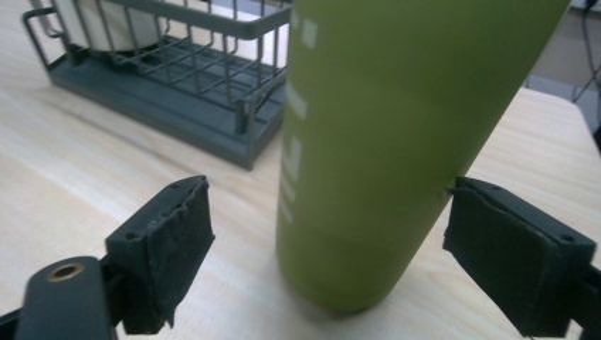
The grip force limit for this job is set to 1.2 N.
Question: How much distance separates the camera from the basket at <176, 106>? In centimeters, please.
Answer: 25.1 centimeters.

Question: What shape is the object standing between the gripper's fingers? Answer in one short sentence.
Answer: It is a round, upright form that narrows toward the bottom.

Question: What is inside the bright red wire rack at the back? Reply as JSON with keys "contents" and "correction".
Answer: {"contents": "a whitish, rounded container", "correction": "the wire rack is dark grey, not bright red"}

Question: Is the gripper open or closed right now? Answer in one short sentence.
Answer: The gripper is open, with its two fingers spread apart.

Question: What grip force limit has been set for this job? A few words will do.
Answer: 1.2 N

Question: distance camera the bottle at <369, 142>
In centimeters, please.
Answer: 9.2 centimeters.

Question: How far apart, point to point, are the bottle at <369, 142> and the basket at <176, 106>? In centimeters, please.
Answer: 20.5 centimeters.

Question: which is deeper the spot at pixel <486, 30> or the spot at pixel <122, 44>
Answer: The spot at pixel <122, 44>.

